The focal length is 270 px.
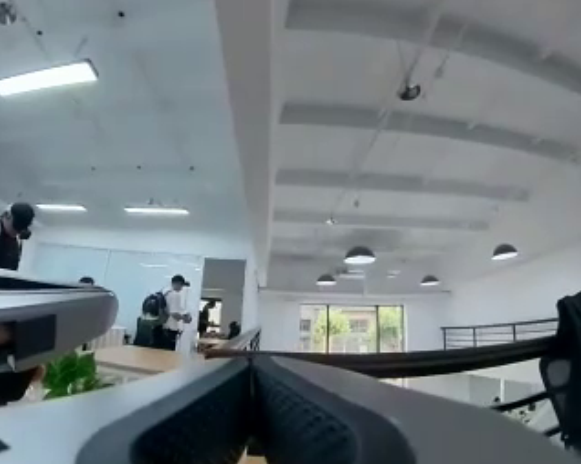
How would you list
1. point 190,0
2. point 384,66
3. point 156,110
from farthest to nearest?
point 156,110 → point 384,66 → point 190,0

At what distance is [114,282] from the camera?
4.790 m

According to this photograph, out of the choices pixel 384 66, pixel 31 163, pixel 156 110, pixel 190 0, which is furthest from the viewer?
pixel 31 163

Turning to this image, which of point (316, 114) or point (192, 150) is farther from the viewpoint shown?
point (192, 150)

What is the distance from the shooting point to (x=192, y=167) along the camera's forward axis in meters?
4.467

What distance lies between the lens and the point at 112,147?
3814 mm

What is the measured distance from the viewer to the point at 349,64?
8.714ft

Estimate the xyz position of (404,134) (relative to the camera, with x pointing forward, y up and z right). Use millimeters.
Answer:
(3643, 1333, 1602)

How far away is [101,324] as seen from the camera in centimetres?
14.9

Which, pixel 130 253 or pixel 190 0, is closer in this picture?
pixel 190 0

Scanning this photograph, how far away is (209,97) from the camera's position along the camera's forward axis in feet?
9.922

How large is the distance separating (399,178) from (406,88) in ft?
9.764

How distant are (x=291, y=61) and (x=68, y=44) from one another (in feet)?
7.988

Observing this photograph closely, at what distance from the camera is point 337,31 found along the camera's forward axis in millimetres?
2090

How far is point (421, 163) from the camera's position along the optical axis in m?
4.301

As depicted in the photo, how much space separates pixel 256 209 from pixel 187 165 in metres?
2.523

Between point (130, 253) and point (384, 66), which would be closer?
point (384, 66)

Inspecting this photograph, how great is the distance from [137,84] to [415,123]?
11.630ft

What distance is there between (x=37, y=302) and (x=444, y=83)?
12.165 ft

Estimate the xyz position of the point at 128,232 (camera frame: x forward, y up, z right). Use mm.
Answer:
(5130, -35, -3329)

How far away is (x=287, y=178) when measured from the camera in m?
4.644

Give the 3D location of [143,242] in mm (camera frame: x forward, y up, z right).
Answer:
(5133, -221, -2975)

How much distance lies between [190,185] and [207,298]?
228.3cm
